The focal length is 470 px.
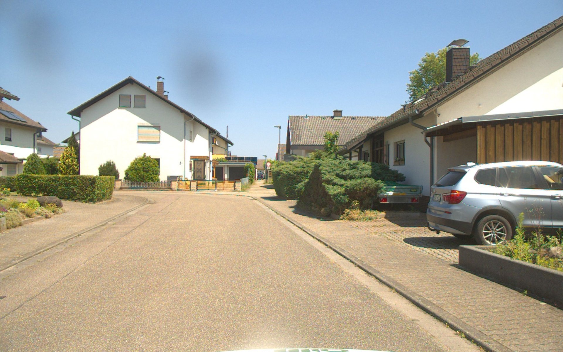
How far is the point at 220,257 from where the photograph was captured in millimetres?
8733

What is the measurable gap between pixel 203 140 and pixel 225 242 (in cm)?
3805

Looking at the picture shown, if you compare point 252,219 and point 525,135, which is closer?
point 525,135

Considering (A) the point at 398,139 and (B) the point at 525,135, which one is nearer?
(B) the point at 525,135

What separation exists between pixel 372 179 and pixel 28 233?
453 inches

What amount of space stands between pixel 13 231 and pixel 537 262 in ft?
39.4

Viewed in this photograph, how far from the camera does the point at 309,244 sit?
10.6 m

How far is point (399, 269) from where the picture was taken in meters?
7.73

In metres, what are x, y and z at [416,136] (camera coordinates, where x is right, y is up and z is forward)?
(5.02, 1.34, 18.22)

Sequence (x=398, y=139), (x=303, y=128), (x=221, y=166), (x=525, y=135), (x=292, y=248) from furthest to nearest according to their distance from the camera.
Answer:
1. (x=221, y=166)
2. (x=303, y=128)
3. (x=398, y=139)
4. (x=525, y=135)
5. (x=292, y=248)

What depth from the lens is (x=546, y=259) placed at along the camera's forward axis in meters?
6.60

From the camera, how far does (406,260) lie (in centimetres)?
841

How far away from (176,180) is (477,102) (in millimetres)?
28236

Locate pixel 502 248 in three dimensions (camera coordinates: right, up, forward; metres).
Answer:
(3.45, -1.15, 7.55)

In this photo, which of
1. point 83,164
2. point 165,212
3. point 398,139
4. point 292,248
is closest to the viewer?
point 292,248

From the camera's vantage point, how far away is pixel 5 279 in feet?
23.6

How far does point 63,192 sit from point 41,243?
11.6 meters

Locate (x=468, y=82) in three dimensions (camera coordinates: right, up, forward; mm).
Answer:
(5911, 2792, 15326)

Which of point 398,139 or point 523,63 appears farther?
point 398,139

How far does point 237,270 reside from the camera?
7587 mm

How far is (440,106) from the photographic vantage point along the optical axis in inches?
619

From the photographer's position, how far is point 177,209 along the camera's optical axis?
66.9 ft

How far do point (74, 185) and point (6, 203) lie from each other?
22.8 ft
